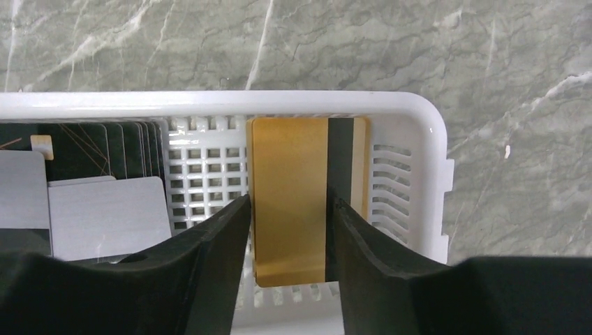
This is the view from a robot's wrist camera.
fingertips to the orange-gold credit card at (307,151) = 3 cm
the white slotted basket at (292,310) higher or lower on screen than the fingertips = lower
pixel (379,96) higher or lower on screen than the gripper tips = higher
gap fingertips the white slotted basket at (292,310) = 5 cm
